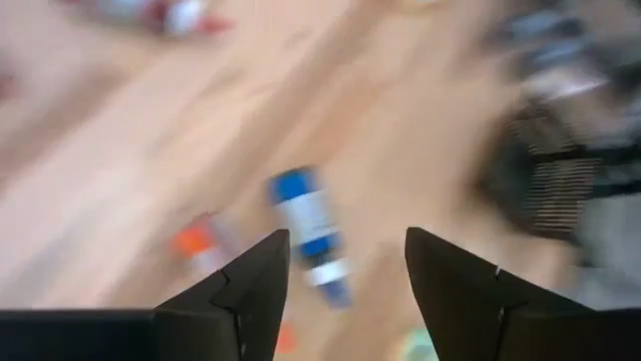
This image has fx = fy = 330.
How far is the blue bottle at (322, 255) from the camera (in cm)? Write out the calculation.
Real size ≈ 12.9 cm
Edges: (288, 171), (344, 307)
Size in pixels = sqrt((344 - 288)^2 + (307 - 171)^2) = 147 px
Depth = focal length * real size / size in pixels = 330 * 12.9 / 147 = 29.0 cm
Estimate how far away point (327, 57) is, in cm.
33.4
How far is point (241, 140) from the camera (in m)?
0.285
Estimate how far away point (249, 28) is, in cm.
31.1
